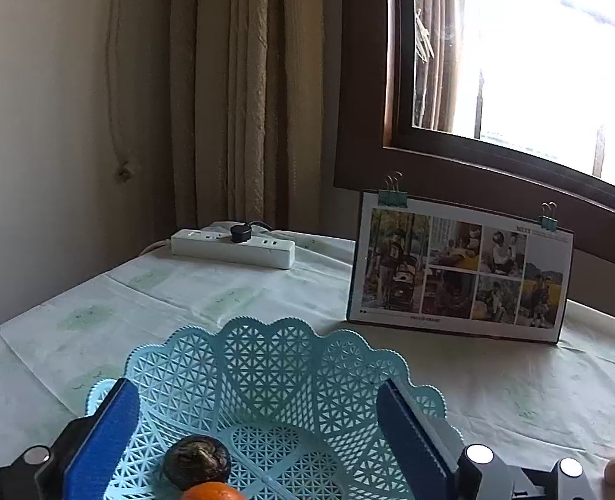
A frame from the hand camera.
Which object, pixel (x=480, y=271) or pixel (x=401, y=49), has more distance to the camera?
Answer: pixel (x=401, y=49)
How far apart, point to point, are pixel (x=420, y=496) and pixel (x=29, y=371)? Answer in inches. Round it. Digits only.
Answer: 13
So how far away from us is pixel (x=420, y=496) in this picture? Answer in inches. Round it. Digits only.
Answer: 3
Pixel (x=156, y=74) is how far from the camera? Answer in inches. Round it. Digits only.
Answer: 29
